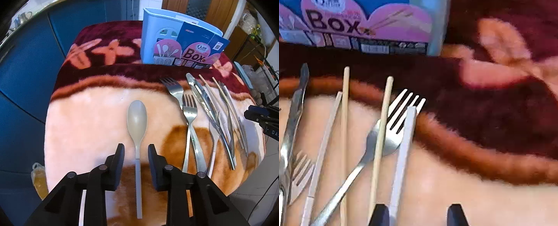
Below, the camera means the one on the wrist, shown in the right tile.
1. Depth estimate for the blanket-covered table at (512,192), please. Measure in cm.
15.1 cm
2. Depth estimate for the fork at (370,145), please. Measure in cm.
16.9 cm
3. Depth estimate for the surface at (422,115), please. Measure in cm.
18.1 cm
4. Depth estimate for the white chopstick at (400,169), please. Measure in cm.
15.7 cm
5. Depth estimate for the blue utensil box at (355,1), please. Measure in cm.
15.8 cm
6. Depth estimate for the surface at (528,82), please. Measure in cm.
19.4 cm
